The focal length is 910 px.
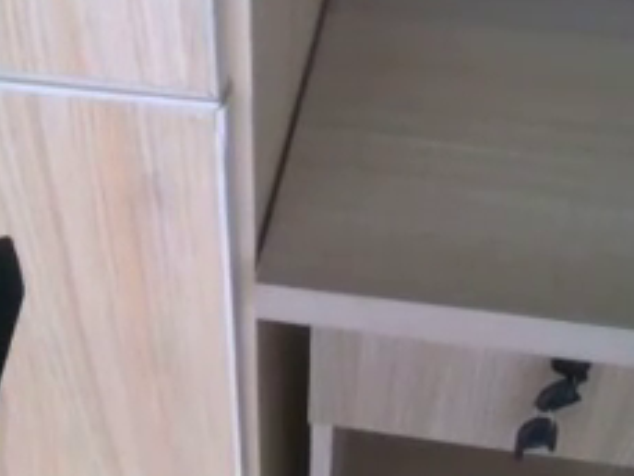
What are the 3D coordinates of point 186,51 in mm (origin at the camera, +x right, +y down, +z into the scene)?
(-57, -80, 403)

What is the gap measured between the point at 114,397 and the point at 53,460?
0.126 metres

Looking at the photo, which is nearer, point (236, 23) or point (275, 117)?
point (236, 23)

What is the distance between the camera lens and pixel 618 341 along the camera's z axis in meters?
0.481

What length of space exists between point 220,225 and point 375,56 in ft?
0.707

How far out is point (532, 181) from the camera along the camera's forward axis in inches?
21.67

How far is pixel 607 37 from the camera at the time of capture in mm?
654

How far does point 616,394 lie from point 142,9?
1.088 feet

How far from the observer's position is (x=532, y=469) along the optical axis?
1021 mm

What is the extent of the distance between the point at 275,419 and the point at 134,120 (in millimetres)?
279

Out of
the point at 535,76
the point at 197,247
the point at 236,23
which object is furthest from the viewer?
the point at 535,76

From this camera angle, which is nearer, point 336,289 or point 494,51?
point 336,289

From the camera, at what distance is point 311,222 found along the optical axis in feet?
1.717

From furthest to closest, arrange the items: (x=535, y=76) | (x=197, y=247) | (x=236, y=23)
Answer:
(x=535, y=76)
(x=197, y=247)
(x=236, y=23)

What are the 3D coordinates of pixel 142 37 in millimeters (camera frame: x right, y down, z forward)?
(-76, -86, 403)

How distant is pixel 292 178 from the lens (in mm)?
547

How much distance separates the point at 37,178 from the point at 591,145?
13.00 inches

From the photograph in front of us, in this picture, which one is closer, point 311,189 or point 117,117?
point 117,117

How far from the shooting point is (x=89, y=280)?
52.5 centimetres

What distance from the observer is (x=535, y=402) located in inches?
20.01

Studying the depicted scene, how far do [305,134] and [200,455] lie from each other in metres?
0.238

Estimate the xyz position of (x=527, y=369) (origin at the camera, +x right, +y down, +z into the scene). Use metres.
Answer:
(0.118, 0.075, 0.517)

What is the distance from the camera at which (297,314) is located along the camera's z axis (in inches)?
20.05
